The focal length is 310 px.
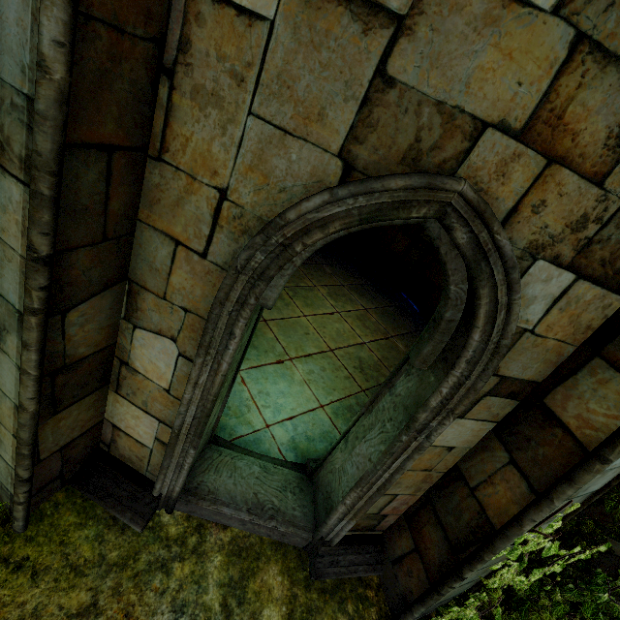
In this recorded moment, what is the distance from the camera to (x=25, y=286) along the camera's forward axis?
5.55 feet

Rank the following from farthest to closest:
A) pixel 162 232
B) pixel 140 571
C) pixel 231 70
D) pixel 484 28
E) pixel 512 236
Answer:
pixel 140 571, pixel 162 232, pixel 512 236, pixel 231 70, pixel 484 28

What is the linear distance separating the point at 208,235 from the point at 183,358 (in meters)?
1.06

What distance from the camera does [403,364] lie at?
2.89m

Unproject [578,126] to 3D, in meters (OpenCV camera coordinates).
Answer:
(1.28, -0.87, 1.47)

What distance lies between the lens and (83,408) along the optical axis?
9.13 ft

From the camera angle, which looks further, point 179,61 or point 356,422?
point 356,422

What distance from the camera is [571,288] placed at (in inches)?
79.0

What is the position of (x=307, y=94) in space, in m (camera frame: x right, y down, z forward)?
(-0.01, -1.07, 1.54)

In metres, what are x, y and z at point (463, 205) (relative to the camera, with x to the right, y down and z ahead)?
(0.81, -0.55, 1.63)

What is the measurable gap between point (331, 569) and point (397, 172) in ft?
13.4

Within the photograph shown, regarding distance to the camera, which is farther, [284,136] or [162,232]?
[162,232]

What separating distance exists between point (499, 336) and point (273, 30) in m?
2.16

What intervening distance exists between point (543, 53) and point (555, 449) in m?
2.57

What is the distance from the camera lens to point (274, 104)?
1599 mm

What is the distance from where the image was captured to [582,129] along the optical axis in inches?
58.2

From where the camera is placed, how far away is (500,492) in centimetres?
268

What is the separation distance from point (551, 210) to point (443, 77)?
92cm

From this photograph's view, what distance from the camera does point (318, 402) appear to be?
5.49 m

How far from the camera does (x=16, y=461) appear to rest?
238cm

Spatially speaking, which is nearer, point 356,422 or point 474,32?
point 474,32

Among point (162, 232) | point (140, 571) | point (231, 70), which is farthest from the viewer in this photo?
point (140, 571)

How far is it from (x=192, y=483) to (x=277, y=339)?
3.23 meters
